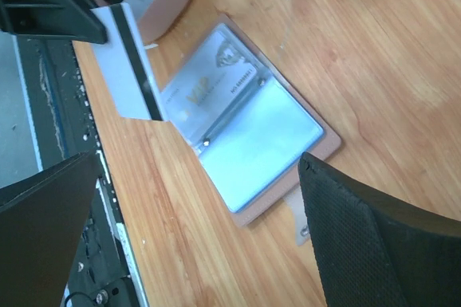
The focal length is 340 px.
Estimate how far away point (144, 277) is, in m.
0.334
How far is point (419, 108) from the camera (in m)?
0.213
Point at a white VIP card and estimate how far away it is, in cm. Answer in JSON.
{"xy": [216, 75], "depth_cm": 29.2}
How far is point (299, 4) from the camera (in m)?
0.271
